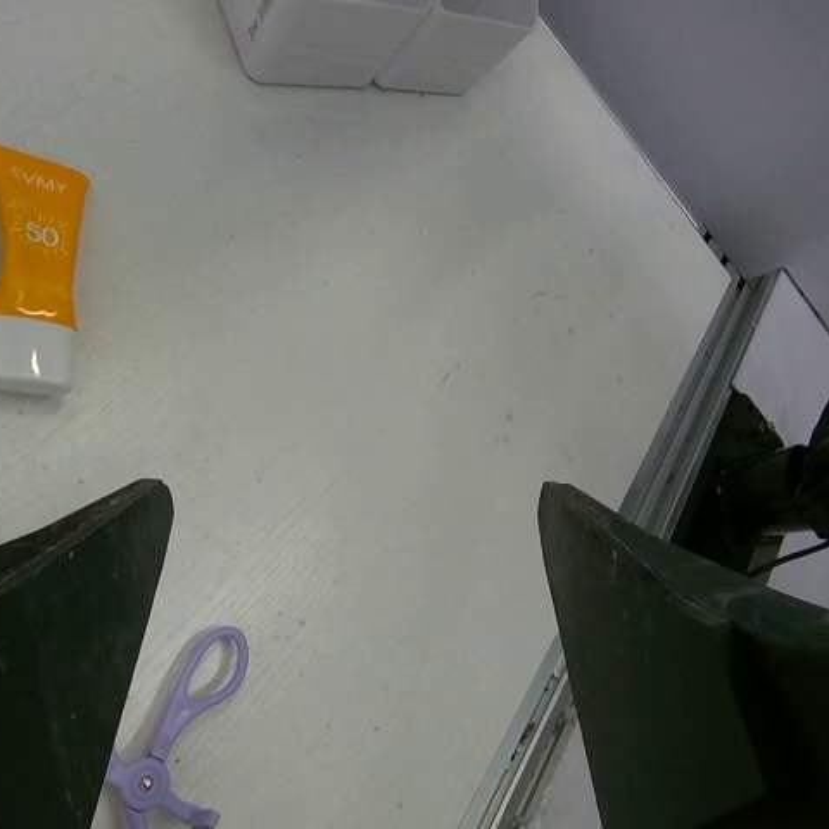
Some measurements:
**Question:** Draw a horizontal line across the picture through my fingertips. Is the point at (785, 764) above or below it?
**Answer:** Below.

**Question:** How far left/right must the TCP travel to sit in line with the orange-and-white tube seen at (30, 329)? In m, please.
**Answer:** Left 0.137 m.

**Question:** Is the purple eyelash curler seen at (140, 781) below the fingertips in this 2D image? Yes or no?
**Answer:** Yes.

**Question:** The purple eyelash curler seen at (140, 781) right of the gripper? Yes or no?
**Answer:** No.

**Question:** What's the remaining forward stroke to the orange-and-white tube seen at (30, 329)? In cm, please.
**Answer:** 12.1 cm.

